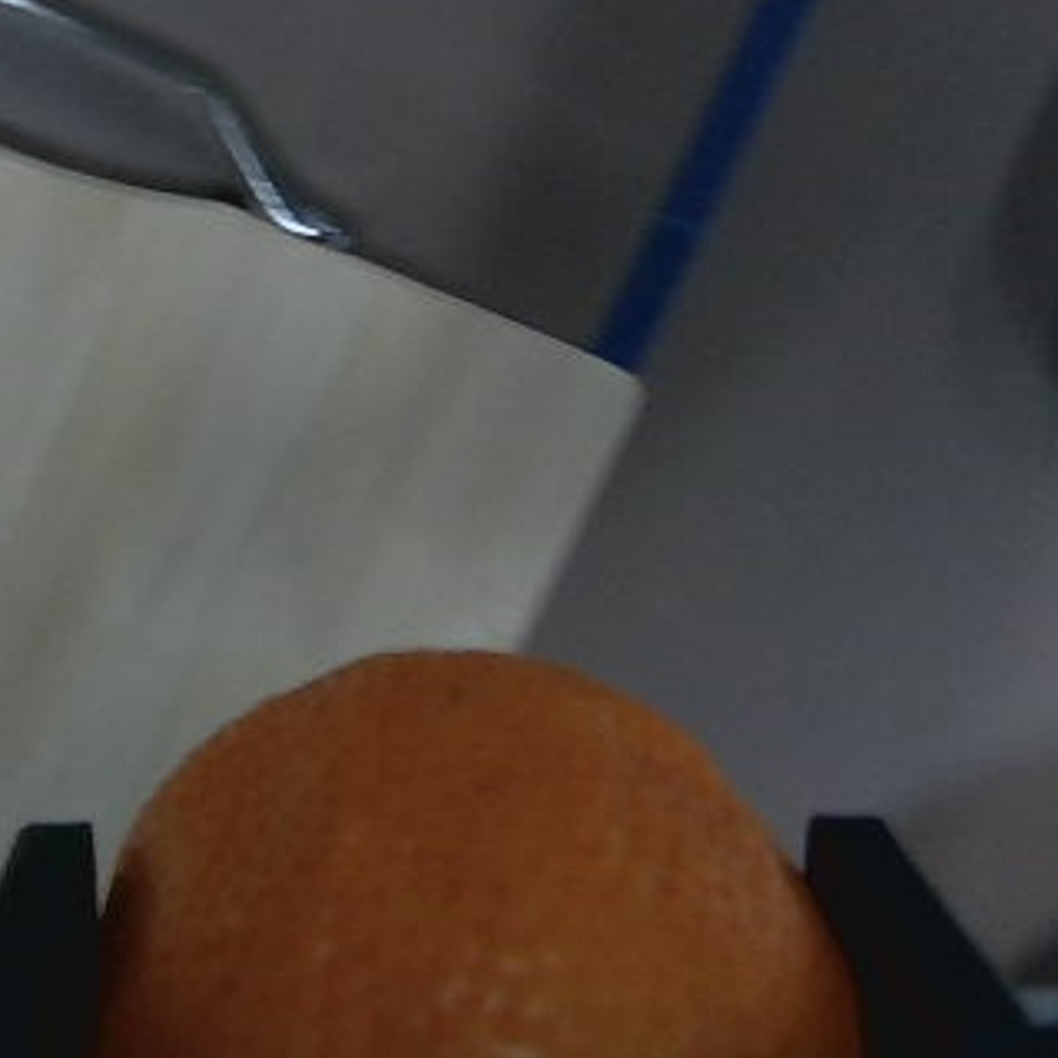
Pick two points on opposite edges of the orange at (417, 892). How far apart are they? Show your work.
Actual size ≈ 6.3 cm
Opposite edges: (111, 892), (804, 892)
Size in pixels = 804 - 111 = 693 px
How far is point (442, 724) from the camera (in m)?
0.140
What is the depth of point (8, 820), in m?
0.270
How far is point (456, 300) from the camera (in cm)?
26.8
